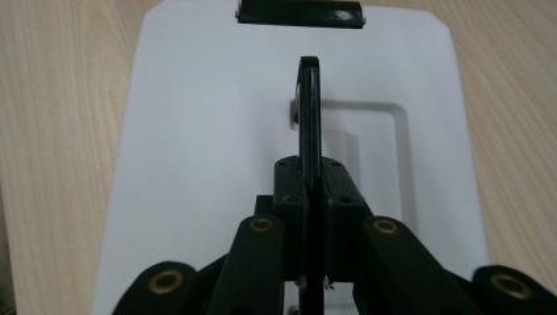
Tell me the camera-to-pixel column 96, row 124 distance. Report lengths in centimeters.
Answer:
16.8 cm
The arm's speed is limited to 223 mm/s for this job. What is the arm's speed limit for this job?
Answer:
The arm's speed limit is 223 mm/s.
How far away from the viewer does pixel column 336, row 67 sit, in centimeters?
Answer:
15.0 cm
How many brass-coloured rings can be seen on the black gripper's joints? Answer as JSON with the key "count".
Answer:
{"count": 4}
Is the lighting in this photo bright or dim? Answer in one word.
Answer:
Dim
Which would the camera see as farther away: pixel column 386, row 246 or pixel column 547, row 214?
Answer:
Pixel column 547, row 214
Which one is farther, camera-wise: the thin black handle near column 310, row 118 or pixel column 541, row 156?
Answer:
Pixel column 541, row 156
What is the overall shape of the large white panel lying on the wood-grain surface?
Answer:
Rectangle with clipped corners
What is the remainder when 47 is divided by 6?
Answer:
The remainder is 5.
